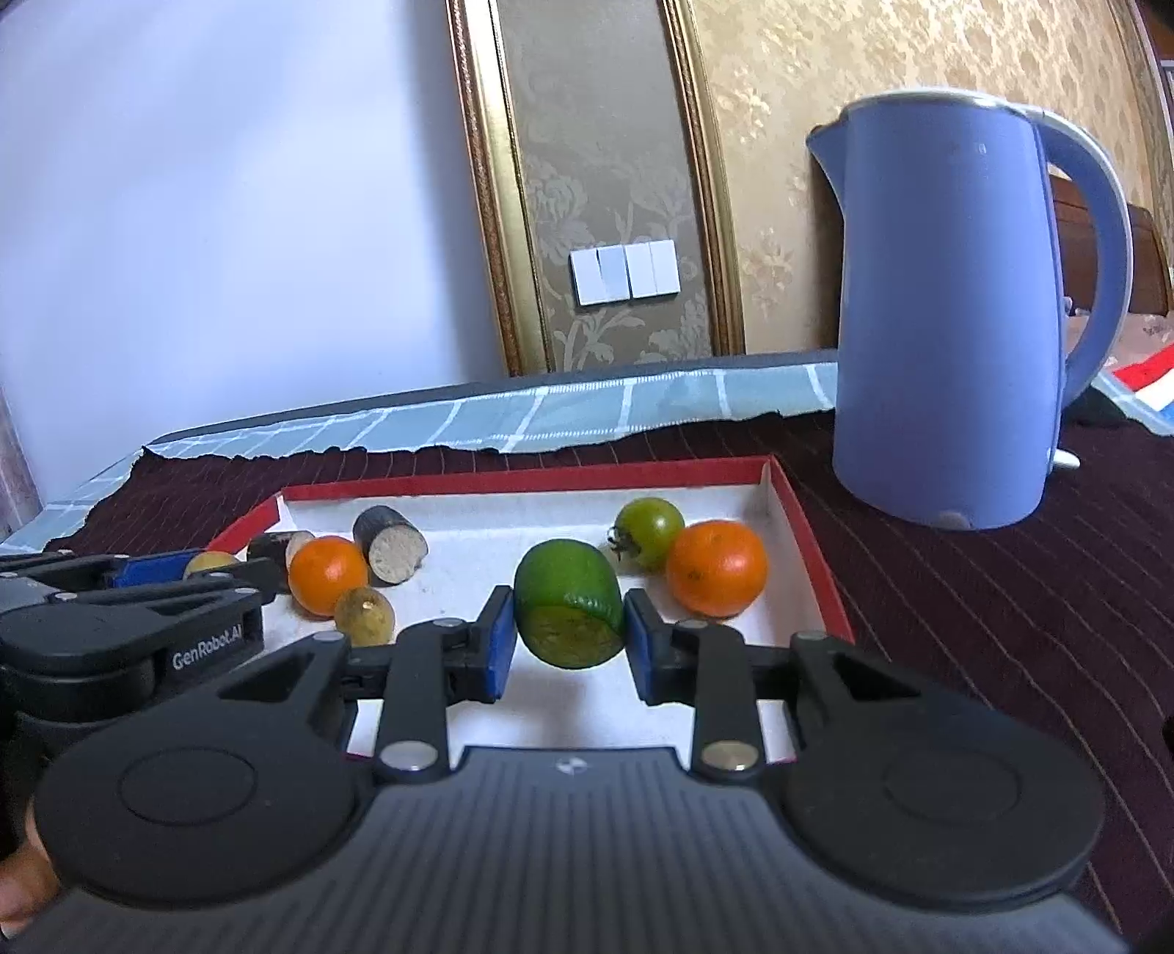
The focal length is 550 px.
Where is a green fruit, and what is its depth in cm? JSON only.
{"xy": [569, 607], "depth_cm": 12.8}
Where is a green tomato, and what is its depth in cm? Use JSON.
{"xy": [646, 528], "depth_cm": 24.6}
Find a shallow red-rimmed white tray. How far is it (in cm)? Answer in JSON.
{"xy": [478, 521], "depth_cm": 31.9}
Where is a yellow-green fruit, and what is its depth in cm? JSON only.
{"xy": [365, 614], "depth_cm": 22.2}
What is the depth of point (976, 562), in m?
0.211
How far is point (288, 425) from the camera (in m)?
0.656
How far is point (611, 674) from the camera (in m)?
0.199
